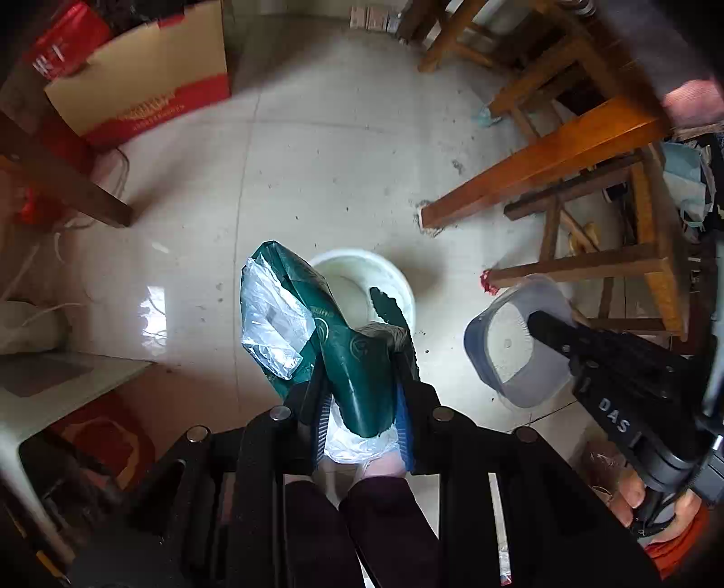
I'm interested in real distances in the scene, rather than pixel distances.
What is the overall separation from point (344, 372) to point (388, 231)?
49.7 centimetres

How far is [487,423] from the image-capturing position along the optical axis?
62.2cm

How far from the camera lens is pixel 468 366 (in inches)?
23.89

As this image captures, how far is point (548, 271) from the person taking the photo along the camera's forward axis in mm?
430

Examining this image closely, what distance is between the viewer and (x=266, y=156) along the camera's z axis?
50.5 centimetres

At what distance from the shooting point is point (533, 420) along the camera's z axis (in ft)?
2.231

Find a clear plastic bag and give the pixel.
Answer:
(271,326)

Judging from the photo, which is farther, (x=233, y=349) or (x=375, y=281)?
(x=233, y=349)

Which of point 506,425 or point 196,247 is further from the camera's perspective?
point 506,425

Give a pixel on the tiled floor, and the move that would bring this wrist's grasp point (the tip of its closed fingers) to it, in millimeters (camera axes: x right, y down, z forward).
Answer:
[316, 158], offset (-97, -315, 403)

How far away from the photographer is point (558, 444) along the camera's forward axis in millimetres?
744

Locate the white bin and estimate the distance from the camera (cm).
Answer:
(402, 289), 38.6 cm

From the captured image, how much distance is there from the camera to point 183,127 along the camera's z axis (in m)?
0.451

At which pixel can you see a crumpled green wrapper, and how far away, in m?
(348,362), 0.100 m

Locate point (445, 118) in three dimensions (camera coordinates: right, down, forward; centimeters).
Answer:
(22.6, -47.3, 63.1)

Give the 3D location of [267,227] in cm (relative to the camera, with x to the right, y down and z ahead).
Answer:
(-18.2, -12.3, 50.2)

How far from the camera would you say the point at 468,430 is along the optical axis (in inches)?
2.67

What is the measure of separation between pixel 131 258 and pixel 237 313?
26.9 cm

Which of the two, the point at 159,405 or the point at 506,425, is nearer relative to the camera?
the point at 159,405

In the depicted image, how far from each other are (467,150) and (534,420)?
0.828 meters

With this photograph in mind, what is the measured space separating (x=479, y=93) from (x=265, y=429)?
1.012 meters
